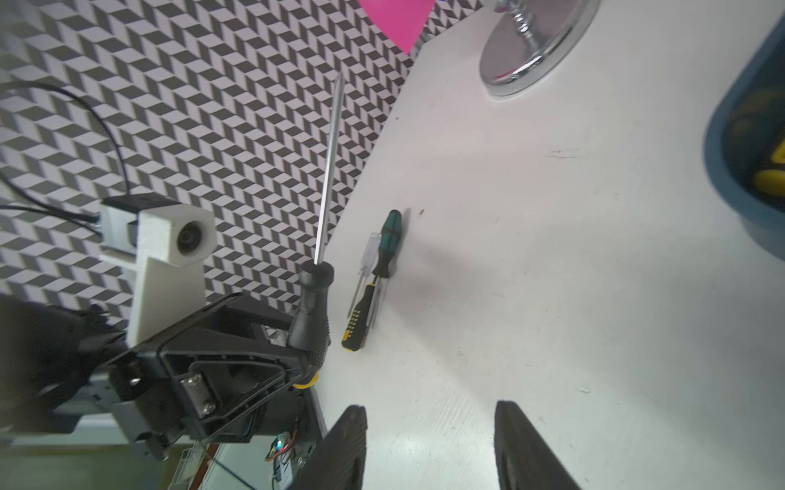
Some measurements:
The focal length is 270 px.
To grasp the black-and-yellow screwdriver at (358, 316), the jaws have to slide left.
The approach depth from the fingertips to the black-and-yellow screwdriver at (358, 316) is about 23.4 centimetres.
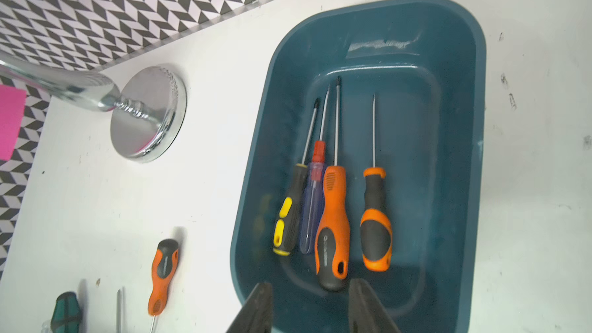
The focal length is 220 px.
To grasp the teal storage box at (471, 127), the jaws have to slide right.
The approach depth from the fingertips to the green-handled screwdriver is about 11.8 centimetres.
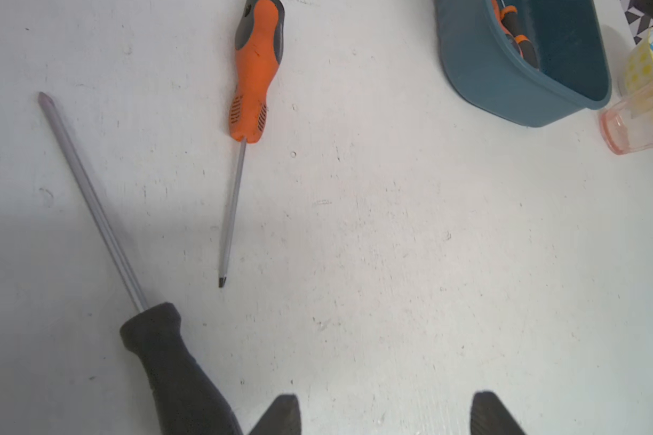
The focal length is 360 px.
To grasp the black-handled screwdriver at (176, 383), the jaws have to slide left.
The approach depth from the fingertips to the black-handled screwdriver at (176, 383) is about 3.2 centimetres.
